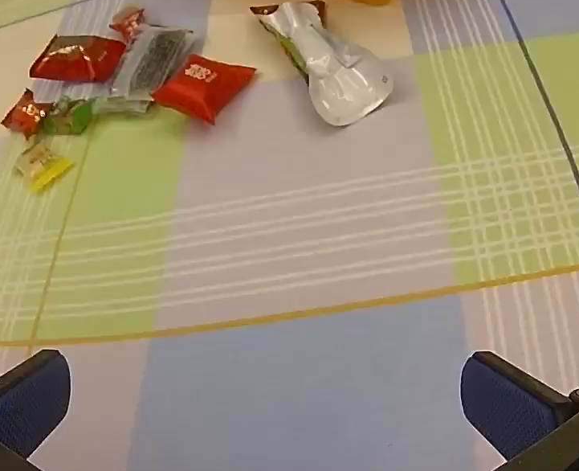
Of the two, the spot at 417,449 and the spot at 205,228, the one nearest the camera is the spot at 417,449.
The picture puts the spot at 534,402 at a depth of 10.1 centimeters.
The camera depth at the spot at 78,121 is 38.9 centimeters.
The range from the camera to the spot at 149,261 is 31.8 centimeters.
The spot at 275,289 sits 29.2 centimeters from the camera.
